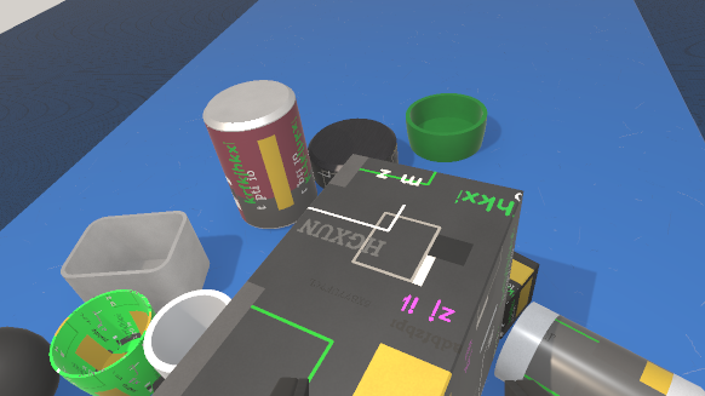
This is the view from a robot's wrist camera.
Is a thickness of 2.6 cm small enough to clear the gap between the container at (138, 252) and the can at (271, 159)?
yes
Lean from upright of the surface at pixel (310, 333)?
90 deg
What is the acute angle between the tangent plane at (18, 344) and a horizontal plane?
50 deg
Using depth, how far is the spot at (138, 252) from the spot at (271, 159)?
14.4 cm
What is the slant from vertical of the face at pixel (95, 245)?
0 deg
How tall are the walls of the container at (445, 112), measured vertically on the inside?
2.5 cm
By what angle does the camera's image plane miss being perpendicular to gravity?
49 deg
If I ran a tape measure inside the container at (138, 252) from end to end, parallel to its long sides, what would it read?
7.6 cm
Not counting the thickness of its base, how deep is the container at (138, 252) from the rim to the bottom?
5.1 cm
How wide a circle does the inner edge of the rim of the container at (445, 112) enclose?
6.9 cm
